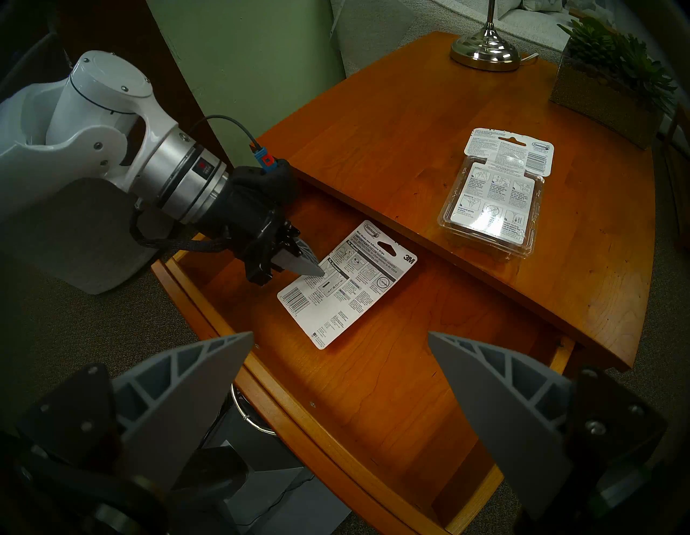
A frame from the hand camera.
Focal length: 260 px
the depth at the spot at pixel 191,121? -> The spot at pixel 191,121 sits about 60.8 centimetres away.
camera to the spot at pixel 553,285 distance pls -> The depth is 22.6 centimetres.
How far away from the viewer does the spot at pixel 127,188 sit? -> The depth is 20.7 centimetres.
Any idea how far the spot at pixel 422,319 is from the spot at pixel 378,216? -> It's about 14.3 centimetres.
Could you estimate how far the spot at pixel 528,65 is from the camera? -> Looks like 44.9 centimetres.
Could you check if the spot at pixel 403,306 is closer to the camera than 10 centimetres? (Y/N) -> N.
